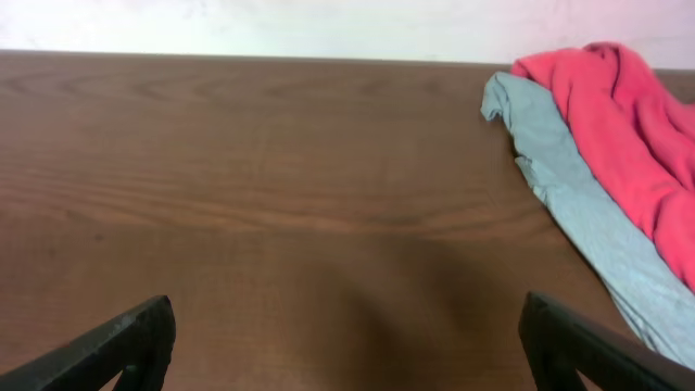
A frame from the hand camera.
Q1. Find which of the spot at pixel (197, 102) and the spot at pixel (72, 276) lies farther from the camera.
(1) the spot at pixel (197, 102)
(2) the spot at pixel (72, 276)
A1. 1

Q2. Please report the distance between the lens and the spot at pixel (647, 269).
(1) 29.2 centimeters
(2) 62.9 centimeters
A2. 1

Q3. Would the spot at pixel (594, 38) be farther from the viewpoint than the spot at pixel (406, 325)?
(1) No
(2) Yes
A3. 2

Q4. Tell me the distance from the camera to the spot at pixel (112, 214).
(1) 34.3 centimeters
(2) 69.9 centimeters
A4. 1

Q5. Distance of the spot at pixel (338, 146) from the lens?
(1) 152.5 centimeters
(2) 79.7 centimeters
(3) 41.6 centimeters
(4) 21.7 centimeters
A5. 3

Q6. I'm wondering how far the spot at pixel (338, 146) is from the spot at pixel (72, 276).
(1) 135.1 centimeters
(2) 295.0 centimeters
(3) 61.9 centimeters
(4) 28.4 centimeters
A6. 4

